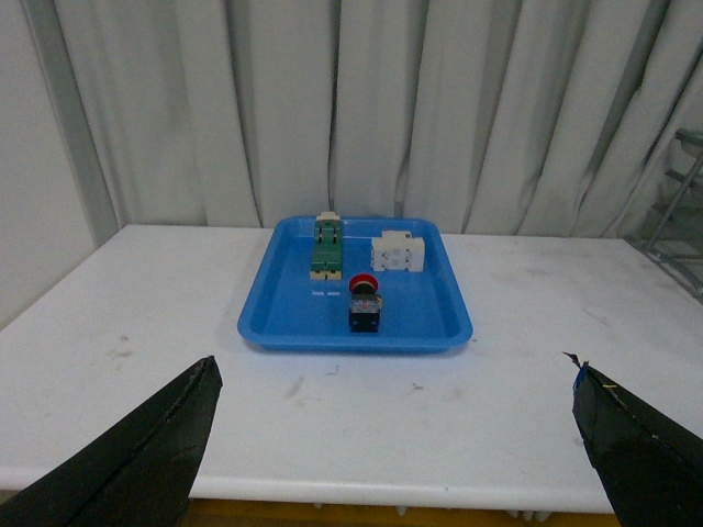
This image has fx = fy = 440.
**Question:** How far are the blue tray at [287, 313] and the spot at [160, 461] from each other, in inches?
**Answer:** 18.9

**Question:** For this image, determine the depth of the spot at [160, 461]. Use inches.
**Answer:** 3.0

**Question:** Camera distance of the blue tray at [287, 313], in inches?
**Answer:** 21.7

